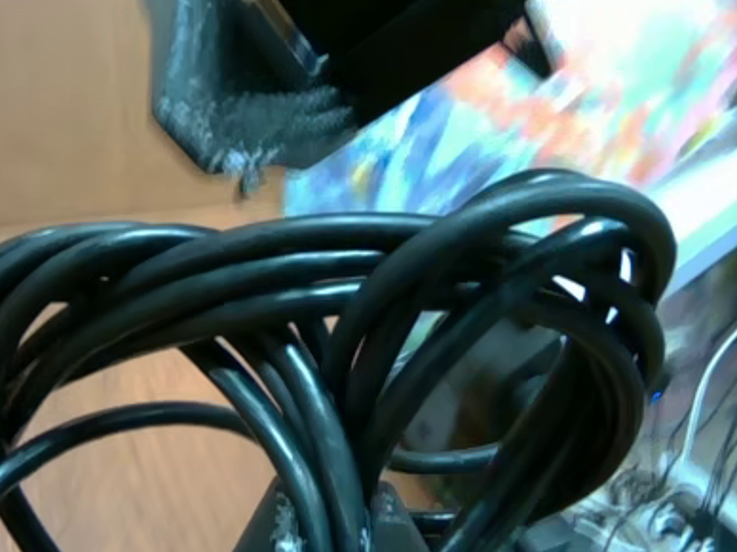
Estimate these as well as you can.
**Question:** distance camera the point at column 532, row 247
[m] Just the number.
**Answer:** 0.096

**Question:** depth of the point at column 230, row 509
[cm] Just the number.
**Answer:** 42.1

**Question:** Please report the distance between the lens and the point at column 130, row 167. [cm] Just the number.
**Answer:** 76.4

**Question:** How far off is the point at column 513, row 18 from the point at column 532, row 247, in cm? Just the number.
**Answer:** 8.7

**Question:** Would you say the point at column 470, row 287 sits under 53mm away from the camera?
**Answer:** No.

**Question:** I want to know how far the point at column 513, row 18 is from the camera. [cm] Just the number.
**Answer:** 15.7

